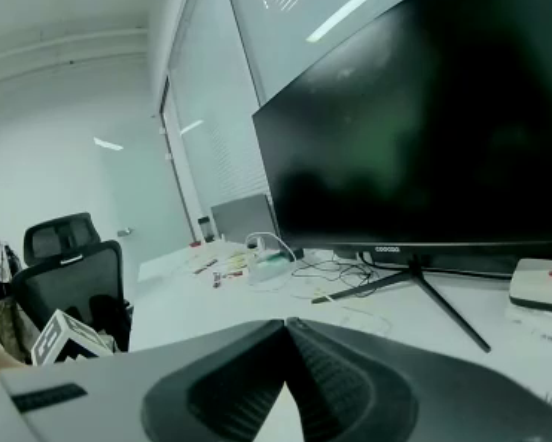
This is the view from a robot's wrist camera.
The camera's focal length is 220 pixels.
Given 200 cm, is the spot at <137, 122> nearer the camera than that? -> no
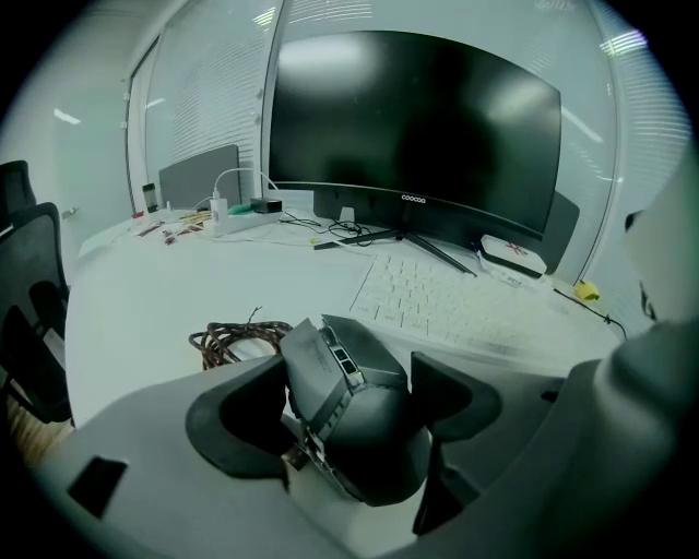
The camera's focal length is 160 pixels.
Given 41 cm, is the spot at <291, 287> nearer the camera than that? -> yes
